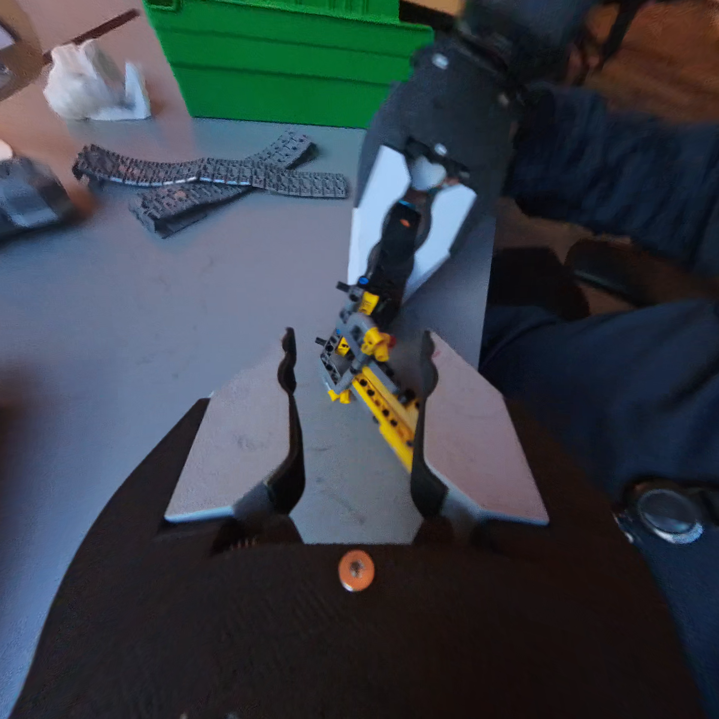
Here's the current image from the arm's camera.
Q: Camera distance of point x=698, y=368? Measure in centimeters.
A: 19.7
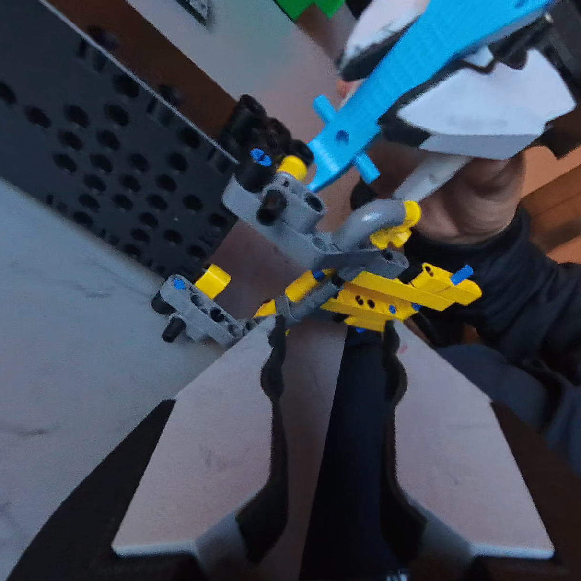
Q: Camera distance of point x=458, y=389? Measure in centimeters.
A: 9.0
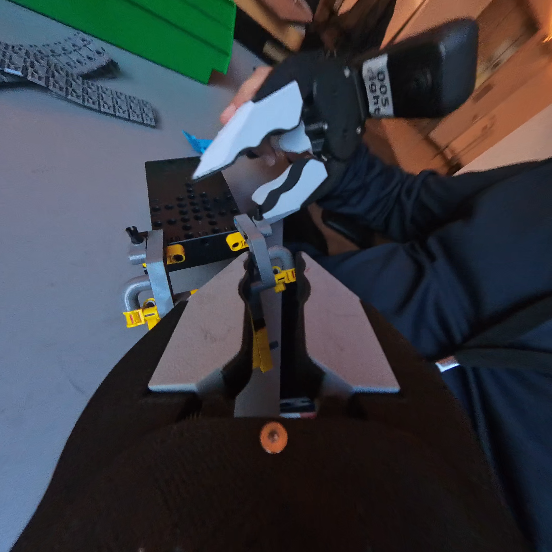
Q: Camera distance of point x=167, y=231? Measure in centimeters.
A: 13.8
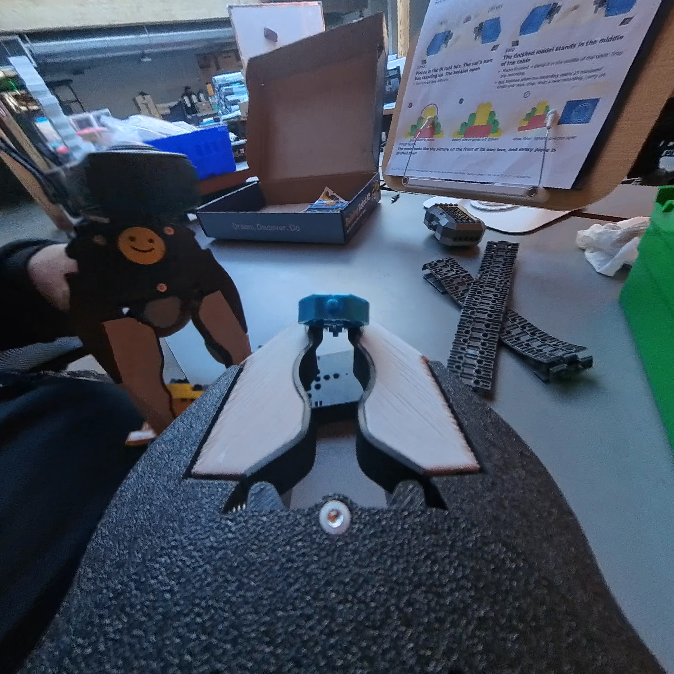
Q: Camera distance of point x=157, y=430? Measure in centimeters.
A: 19.3
